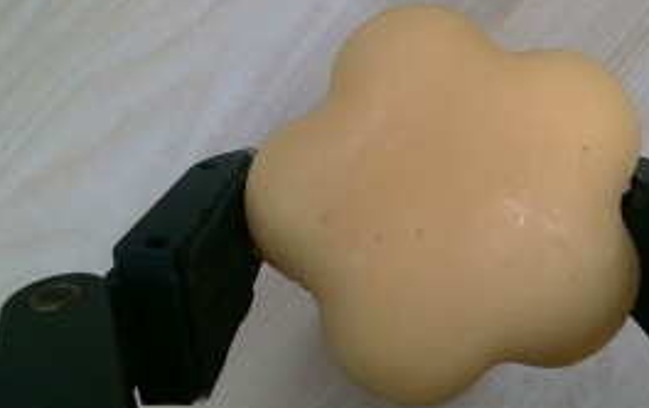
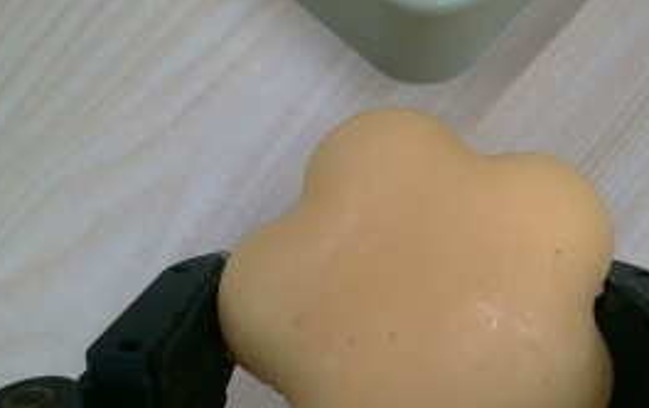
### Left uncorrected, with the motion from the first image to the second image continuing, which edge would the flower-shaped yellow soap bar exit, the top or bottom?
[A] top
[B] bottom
B

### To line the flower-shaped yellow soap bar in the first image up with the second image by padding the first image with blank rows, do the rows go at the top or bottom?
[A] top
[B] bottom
A

